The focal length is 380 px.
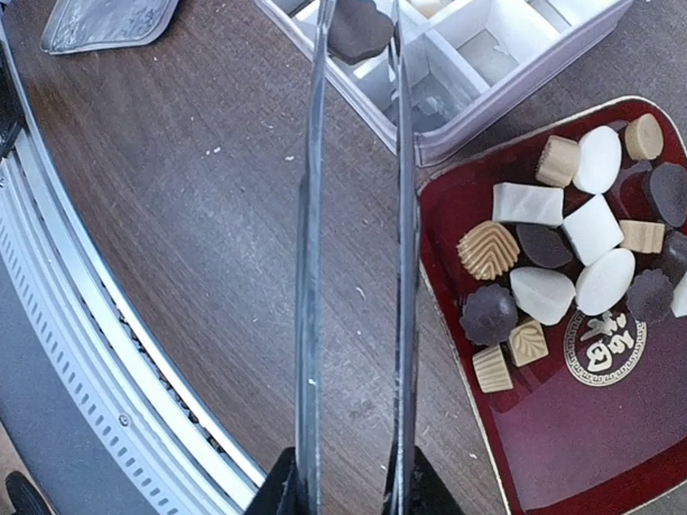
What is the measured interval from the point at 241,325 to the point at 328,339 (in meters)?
0.056

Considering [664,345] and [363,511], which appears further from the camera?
[363,511]

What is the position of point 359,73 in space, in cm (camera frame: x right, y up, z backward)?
(0.7, 7.9, -15.0)

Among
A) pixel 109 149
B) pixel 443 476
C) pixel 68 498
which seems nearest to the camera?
pixel 443 476

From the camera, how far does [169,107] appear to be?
0.760 feet

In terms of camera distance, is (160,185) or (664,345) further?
(160,185)

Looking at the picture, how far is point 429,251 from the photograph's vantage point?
19.2 centimetres

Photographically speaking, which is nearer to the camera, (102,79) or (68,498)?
(102,79)

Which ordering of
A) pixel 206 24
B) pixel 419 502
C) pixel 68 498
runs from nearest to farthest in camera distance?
pixel 419 502 < pixel 206 24 < pixel 68 498

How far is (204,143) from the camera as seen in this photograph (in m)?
0.226

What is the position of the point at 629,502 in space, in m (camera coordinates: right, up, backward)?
(0.182, -0.156, -0.159)

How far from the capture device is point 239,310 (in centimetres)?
22.5

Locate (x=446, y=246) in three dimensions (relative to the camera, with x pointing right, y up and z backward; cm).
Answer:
(5.3, 0.6, -19.2)

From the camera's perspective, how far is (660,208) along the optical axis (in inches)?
5.86

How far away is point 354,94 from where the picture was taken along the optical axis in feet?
0.519

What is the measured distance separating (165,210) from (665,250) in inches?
11.83

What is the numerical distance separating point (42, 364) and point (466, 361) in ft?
1.202

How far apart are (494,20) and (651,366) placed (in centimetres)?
21.4

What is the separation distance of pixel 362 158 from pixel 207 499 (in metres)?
0.268

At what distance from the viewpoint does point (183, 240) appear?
0.762ft

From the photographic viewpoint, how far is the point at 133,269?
243 millimetres

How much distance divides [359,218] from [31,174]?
1.039ft

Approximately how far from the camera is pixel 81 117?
25.4cm
